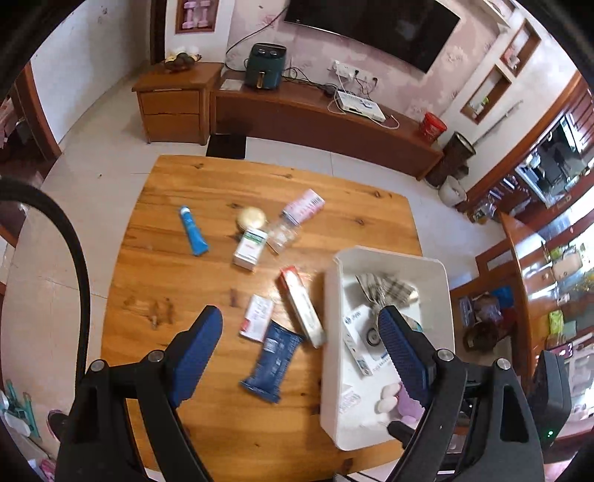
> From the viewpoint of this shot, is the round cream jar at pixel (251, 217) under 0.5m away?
Yes.
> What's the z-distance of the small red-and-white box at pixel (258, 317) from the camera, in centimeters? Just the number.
34.0
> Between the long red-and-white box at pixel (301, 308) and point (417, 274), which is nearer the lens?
long red-and-white box at pixel (301, 308)
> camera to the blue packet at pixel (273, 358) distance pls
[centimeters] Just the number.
30.2
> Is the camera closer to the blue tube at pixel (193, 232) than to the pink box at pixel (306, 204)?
Yes.
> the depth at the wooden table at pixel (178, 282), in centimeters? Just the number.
34.1
